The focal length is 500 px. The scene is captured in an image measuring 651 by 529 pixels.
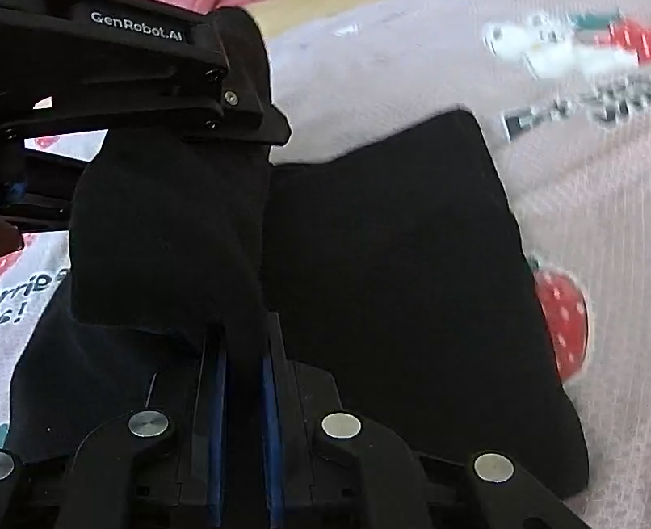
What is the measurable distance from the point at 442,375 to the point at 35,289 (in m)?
0.29

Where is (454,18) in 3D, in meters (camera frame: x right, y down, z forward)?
(0.134, -0.233, 0.430)

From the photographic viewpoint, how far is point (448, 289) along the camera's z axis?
0.19 meters

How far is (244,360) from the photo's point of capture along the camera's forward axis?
120 millimetres

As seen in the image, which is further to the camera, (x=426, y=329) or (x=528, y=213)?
(x=528, y=213)

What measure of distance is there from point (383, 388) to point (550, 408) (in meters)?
0.06

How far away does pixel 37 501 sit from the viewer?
0.06 metres

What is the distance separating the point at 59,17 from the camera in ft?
0.27

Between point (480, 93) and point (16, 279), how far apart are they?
377mm

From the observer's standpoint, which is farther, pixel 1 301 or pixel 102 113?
pixel 1 301

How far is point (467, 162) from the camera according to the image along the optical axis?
234 millimetres

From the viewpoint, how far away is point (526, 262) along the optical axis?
0.19 meters

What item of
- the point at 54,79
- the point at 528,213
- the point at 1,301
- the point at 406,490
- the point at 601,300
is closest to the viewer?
the point at 406,490

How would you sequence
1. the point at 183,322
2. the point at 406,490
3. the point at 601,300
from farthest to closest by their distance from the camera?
1. the point at 601,300
2. the point at 183,322
3. the point at 406,490

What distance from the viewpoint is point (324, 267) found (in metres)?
0.21

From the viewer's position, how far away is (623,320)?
163 mm

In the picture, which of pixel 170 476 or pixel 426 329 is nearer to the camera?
pixel 170 476

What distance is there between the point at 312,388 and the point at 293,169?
203mm

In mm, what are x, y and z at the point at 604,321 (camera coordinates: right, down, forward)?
(107, 24, 167)

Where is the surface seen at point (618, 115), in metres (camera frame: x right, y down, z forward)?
(0.173, -0.078, 0.242)

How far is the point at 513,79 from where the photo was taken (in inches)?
12.23

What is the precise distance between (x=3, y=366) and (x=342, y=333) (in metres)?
0.22

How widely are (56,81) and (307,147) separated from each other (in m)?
0.25
